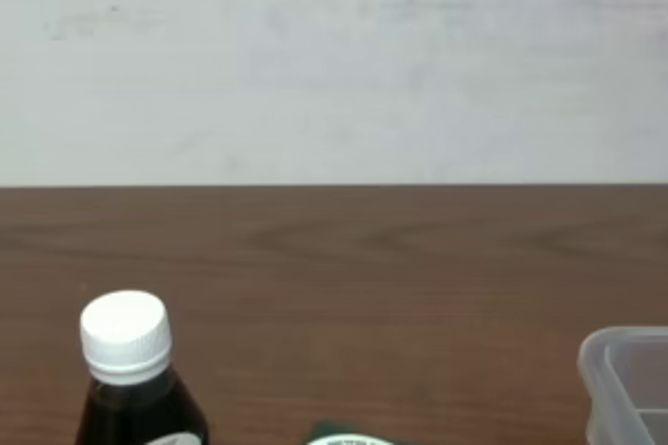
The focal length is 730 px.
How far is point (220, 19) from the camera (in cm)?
54.6
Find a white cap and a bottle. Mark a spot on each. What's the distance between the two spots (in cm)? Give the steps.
White cap: at (126, 332), depth ≈ 24.3 cm
Bottle: at (144, 443), depth ≈ 25.7 cm
Offset in the image plane ≈ 4.0 cm
Depth offset = 25.7 − 24.3 = 1.4 cm
Straight-line distance = √(offset in the image plane² + depth offset²) = √(4.0² + 1.4²) = 4.2 cm
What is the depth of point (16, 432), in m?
0.36
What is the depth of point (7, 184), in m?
0.63
